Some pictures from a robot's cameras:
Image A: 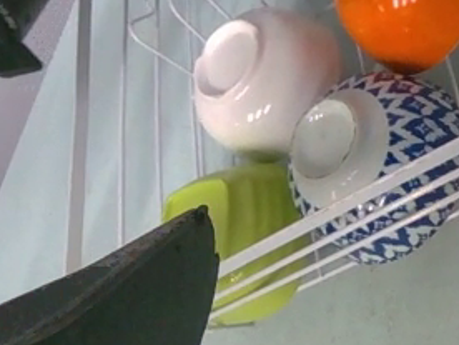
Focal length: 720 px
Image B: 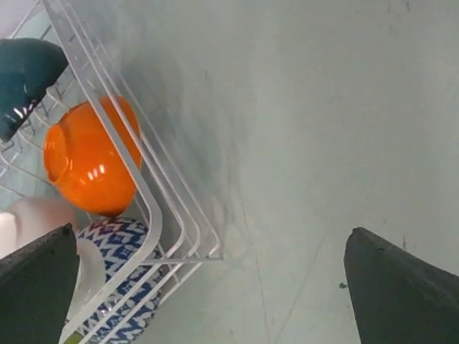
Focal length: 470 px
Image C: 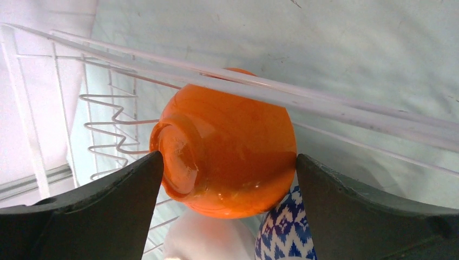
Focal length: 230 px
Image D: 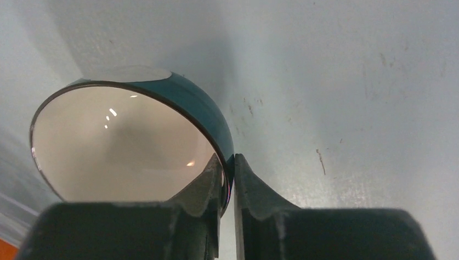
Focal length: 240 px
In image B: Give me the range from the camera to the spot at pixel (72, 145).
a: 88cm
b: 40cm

b

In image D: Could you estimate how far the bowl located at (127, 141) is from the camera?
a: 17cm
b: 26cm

a

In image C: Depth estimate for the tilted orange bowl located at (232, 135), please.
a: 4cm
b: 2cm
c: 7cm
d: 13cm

d

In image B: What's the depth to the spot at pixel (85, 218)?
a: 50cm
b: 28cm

a

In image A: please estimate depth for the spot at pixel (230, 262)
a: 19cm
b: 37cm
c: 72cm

b

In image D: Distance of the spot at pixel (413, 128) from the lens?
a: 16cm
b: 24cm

a

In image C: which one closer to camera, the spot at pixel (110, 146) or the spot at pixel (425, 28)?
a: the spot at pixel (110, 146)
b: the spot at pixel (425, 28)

b

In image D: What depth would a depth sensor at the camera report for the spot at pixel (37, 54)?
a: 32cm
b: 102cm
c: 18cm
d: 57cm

c

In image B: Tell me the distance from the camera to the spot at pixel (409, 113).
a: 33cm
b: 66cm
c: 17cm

a

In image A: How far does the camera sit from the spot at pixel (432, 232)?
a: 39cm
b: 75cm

a

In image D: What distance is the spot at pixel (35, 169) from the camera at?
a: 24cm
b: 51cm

a

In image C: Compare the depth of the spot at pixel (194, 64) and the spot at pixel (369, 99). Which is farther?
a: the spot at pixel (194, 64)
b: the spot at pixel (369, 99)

a

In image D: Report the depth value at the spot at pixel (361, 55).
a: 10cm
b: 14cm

b

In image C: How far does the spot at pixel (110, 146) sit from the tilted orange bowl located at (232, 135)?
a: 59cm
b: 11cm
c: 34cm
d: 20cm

c

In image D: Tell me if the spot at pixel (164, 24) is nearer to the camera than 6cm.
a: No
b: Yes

a

